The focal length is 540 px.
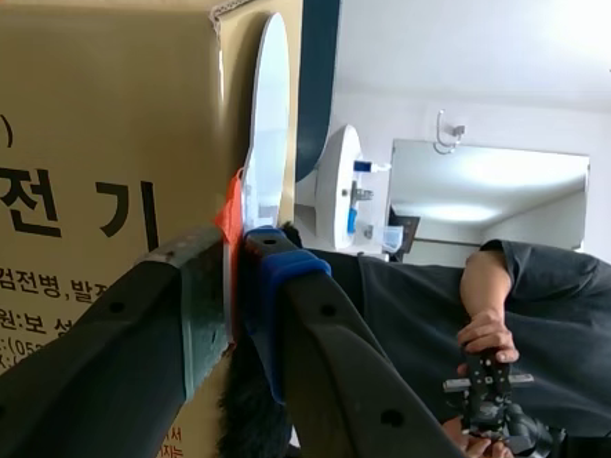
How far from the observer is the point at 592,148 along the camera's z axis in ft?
8.146

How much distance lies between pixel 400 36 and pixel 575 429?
1529 millimetres

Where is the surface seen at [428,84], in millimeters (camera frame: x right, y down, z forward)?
(557, -655, 2470)

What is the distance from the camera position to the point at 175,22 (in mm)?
113

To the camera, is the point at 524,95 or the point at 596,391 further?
the point at 524,95

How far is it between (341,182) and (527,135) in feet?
3.039

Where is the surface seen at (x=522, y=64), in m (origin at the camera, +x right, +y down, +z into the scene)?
(0.858, -0.654, 2.156)

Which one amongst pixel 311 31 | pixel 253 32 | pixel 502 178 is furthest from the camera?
pixel 502 178

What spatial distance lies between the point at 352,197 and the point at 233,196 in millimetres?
2480

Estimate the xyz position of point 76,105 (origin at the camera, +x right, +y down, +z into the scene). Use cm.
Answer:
(-5.4, -2.9, 12.6)

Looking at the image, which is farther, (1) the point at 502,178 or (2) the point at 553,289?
(1) the point at 502,178

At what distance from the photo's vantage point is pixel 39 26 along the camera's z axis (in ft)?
0.388

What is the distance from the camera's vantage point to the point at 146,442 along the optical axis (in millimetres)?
87

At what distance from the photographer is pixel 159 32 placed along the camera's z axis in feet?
0.375

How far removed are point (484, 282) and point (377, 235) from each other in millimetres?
1487

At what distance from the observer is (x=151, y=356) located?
8.6 centimetres

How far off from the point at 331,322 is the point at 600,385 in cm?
116.9

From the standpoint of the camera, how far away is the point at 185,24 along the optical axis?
0.113 meters

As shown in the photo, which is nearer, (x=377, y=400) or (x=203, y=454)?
(x=377, y=400)

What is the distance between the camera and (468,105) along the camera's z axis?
2.576 metres

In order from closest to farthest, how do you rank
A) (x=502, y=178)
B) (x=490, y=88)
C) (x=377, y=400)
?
1. (x=377, y=400)
2. (x=490, y=88)
3. (x=502, y=178)

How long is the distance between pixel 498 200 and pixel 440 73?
0.806 meters

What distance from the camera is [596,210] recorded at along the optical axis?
2.463 meters
